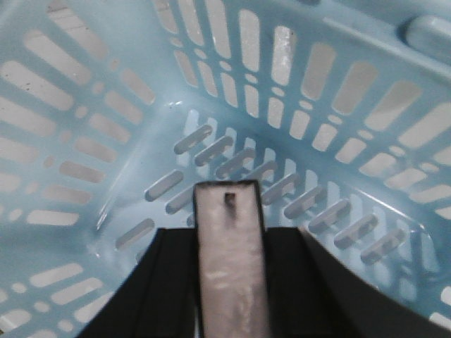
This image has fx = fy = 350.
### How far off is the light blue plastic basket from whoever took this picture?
25.2 cm

